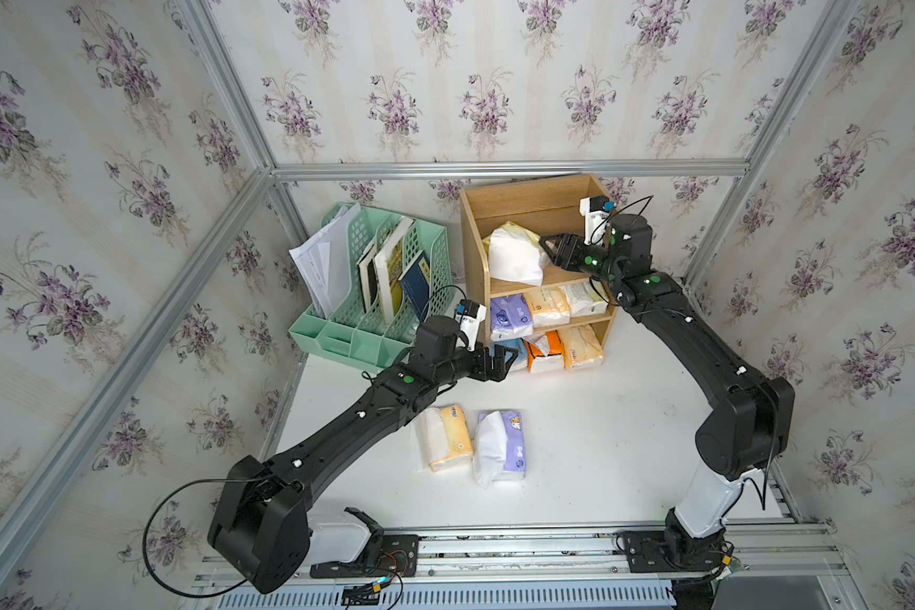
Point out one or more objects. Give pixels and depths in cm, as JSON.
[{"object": "aluminium rail frame", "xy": [548, 579], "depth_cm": 72.8}, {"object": "yellow cover book", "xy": [389, 261], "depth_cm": 91.4}, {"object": "white cover book", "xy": [367, 265], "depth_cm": 97.4}, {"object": "white paper stack", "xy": [324, 261], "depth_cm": 93.1}, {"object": "dark blue book", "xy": [415, 282], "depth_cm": 102.2}]
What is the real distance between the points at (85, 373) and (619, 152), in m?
1.102
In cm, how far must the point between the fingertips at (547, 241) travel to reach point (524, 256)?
7.1
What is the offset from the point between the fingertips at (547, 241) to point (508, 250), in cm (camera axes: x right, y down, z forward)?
-8.4, 2.5, -3.6
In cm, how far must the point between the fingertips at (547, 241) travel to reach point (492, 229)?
11.9
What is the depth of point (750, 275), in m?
1.008
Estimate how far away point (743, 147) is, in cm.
94.8
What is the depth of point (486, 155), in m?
0.970
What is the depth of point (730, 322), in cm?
108.7
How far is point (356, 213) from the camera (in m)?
1.008
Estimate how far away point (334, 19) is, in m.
0.749
